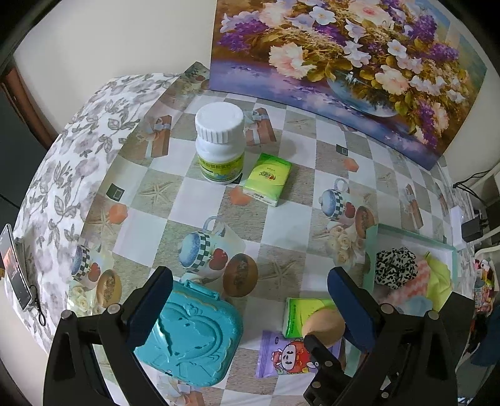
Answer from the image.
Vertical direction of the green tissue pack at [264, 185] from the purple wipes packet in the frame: up
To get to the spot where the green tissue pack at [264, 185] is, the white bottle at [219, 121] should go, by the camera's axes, 4.9cm right, 5.4cm down and 6.9cm forward.
